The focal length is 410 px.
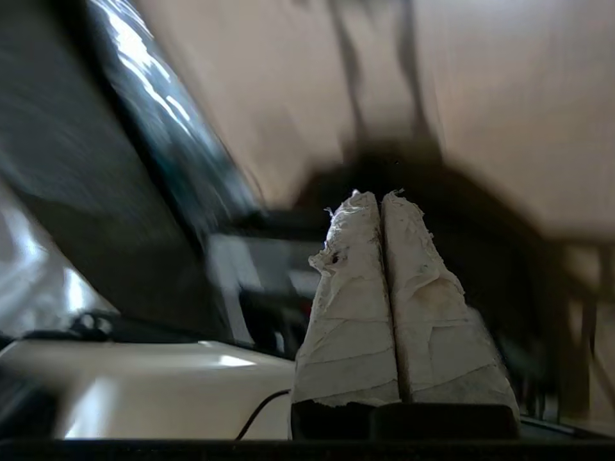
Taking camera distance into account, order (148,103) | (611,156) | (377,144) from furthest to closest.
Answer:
(148,103) → (377,144) → (611,156)

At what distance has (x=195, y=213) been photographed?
0.89 m

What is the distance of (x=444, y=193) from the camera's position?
629 millimetres

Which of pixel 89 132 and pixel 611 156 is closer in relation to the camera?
pixel 611 156

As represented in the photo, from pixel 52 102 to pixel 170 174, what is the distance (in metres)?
0.23

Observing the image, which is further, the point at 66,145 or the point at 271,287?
the point at 66,145

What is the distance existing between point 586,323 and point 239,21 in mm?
733

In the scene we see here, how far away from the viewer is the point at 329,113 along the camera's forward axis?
650 mm

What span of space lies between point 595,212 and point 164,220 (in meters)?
0.76

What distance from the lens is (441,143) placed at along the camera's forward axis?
58.3 centimetres

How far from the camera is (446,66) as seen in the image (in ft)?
1.69

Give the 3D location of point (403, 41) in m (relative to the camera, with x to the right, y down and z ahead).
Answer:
(0.125, -0.244, 0.527)

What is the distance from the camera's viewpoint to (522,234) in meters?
0.60

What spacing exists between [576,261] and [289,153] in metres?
0.50

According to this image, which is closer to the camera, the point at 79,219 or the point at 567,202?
the point at 567,202

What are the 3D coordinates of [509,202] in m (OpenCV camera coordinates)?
(0.296, -0.041, 0.581)

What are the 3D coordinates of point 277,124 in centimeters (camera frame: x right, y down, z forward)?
(-5.1, -18.2, 72.2)

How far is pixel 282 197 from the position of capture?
2.716ft

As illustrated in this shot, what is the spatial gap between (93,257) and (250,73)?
415mm

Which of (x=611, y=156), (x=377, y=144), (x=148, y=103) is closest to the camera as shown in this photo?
(x=611, y=156)

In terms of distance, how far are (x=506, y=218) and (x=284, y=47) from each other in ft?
1.38

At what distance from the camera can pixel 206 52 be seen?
2.323ft

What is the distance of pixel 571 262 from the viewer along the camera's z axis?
0.59 meters
